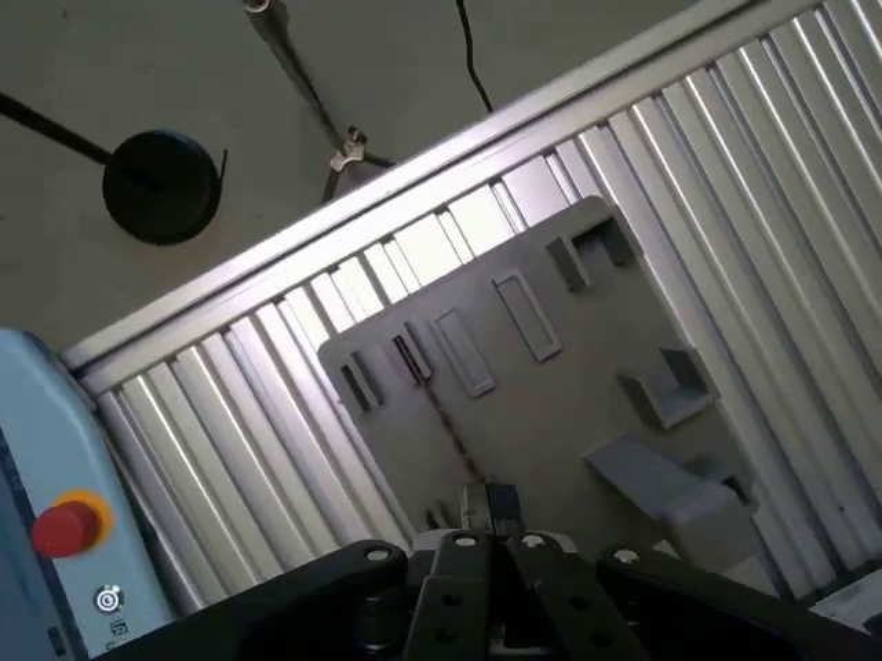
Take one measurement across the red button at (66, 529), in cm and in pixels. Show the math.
Real size ≈ 2.9 cm
Opposite edges: (66, 503), (66, 557)
Size in the image = 557 - 503 = 54 px
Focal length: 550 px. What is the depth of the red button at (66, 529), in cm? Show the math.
Distance from the camera = focal length × real size / size in the image = 550 × 2.9 / 54 = 29.5 cm
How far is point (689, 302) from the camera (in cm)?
35.1
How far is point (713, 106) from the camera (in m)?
0.349
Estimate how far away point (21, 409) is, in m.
0.314
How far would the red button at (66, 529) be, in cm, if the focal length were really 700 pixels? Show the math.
Distance from the camera = focal length × real size / size in the image = 700 × 2.9 / 54 = 37.6 cm
